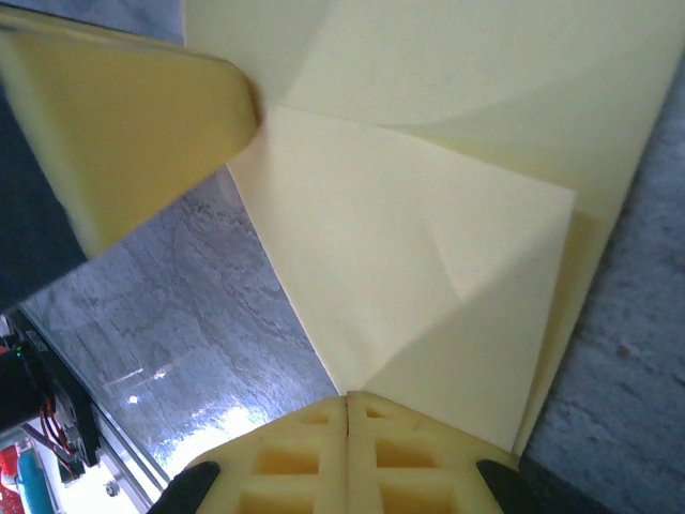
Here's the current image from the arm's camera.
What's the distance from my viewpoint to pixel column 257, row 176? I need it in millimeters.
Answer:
94 millimeters
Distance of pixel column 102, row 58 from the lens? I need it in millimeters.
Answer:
63 millimeters
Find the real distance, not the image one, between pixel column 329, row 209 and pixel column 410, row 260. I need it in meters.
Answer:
0.020 meters
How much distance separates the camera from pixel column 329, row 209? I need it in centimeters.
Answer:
8.2 centimeters
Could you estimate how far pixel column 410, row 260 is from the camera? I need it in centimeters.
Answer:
7.2 centimeters
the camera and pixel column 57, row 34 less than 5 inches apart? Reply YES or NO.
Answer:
YES
